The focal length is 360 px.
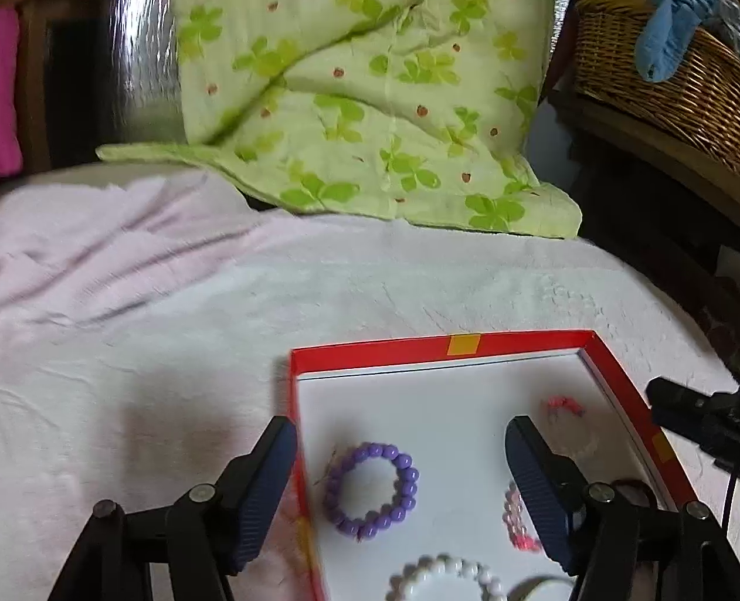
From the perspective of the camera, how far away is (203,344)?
26.8 centimetres

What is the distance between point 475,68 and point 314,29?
0.324 meters

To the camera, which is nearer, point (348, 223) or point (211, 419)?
point (211, 419)

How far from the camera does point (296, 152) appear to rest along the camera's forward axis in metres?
0.533

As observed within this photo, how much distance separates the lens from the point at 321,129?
554mm

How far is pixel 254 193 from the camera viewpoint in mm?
454

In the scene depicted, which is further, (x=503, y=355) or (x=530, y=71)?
(x=530, y=71)

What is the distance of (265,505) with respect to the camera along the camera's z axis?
8.3 cm

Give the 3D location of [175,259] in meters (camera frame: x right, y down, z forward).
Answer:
(-0.196, -0.044, 0.323)

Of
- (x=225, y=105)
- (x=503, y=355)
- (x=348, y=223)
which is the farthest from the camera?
(x=225, y=105)

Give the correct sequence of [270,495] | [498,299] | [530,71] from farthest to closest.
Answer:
1. [530,71]
2. [498,299]
3. [270,495]

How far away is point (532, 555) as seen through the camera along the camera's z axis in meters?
0.151

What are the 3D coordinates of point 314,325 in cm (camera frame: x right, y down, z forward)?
(-4.7, 2.0, 29.6)

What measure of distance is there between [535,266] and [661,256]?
539mm

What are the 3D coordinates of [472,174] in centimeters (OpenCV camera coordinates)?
(17.4, -22.2, 58.1)

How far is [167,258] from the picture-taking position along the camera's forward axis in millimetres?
319

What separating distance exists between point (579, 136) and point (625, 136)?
29.3 cm

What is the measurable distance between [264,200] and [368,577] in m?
0.442

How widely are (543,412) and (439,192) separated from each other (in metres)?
0.396

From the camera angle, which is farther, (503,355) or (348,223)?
(348,223)

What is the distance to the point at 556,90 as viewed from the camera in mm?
681

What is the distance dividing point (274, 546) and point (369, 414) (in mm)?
103

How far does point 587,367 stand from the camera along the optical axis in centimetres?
27.9
